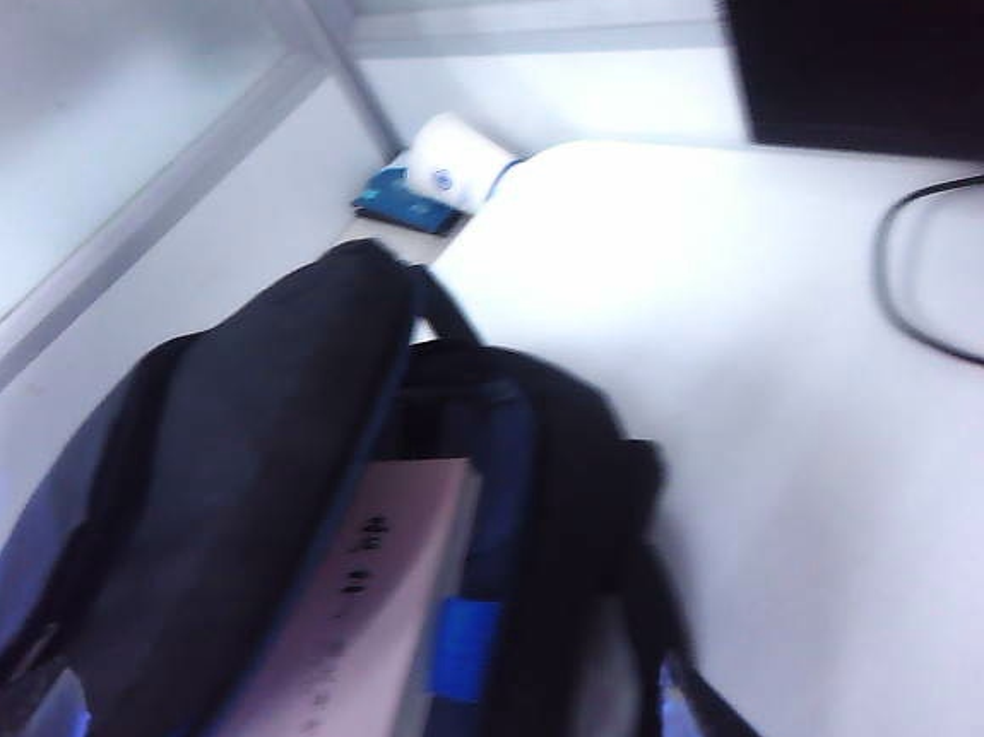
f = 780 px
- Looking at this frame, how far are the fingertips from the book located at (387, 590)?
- 27.4 centimetres.
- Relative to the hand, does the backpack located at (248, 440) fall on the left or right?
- Left.
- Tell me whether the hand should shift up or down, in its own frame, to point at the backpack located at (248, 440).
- Down.
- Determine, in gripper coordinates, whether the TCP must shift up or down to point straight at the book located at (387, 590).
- Down.
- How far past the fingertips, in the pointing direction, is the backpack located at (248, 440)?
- 19.2 centimetres.
